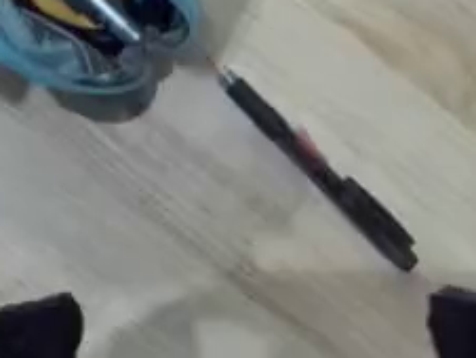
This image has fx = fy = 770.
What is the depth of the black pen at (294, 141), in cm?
38.2
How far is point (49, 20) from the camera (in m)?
0.351
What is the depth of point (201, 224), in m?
0.384
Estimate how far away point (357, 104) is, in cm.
38.7
